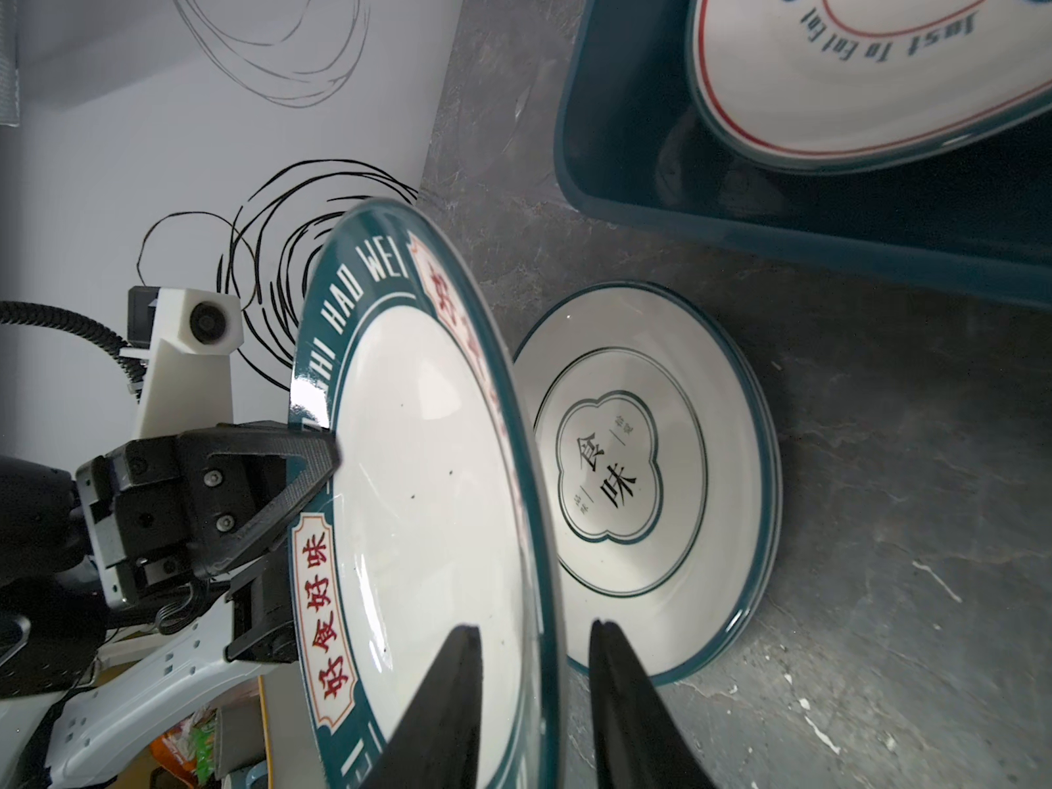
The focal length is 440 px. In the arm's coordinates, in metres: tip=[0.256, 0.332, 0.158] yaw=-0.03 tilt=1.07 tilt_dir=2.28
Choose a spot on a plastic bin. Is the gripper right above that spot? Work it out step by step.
Plastic bin: at (1035, 217)
Where the gripper would land: (774, 580)
Gap right in the picture ≈ 0.087 m
Gap up in the picture ≈ 0.109 m
Picture right, in the arm's axes = (cos(yaw), sin(yaw)) = (cos(-0.03), sin(-0.03)) = (1.000, -0.030)
Picture up, in the arm's axes = (-sin(yaw), cos(yaw)) = (0.030, 1.000)
Move = gap right × picture right + gap up × picture up = 0.087 × (1.000, -0.030) + 0.109 × (0.030, 1.000) = (0.090, 0.106) m
Goal = tip + move = (0.256, 0.332) + (0.090, 0.106) = (0.346, 0.438) m
Distance to move = √(0.090² + 0.106²) = 0.139 m
Lined up (within 0.02 m)? 0.139 ≥ 0.02, so no
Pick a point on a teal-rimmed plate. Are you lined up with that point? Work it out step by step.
Teal-rimmed plate: at (636, 382)
Where the gripper would land: (774, 580)
Gap right in the picture ≈ -0.068 m
Gap up in the picture ≈ 0.090 m
Picture right, in the arm's axes = (cos(yaw), sin(yaw)) = (cos(-0.03), sin(-0.03)) = (1.000, -0.030)
Picture up, in the arm's axes = (-sin(yaw), cos(yaw)) = (0.030, 1.000)
Move = gap right × picture right + gap up × picture up = -0.068 × (1.000, -0.030) + 0.090 × (0.030, 1.000) = (-0.065, 0.092) m
Goal = tip + move = (0.256, 0.332) + (-0.065, 0.092) = (0.191, 0.424) m
Distance to move = √((-0.065)² + 0.092²) = 0.113 m
Lined up (within 0.02 m)? 0.113 ≥ 0.02, so no
